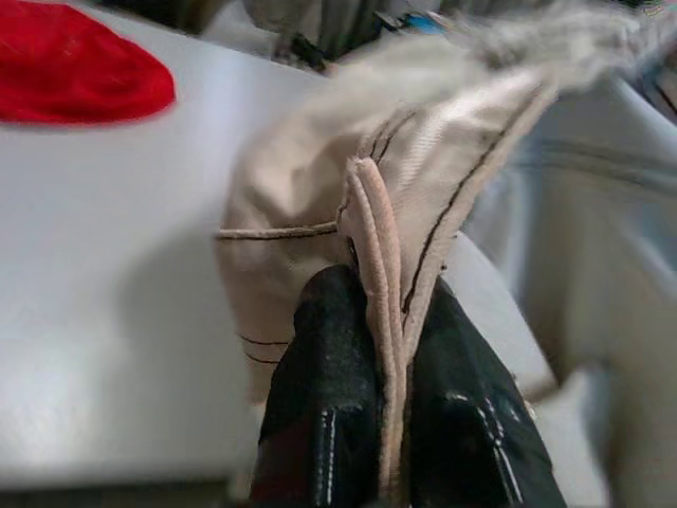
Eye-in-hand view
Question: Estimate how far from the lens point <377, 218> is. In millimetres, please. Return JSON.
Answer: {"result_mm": 67}

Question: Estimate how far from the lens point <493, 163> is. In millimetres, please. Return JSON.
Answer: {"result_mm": 85}

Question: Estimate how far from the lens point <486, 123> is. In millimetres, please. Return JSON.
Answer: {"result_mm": 89}

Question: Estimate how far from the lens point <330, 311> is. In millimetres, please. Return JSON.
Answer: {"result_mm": 66}

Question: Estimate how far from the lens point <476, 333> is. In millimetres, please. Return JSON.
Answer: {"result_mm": 66}

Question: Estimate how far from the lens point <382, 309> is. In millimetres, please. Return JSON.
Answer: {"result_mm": 64}

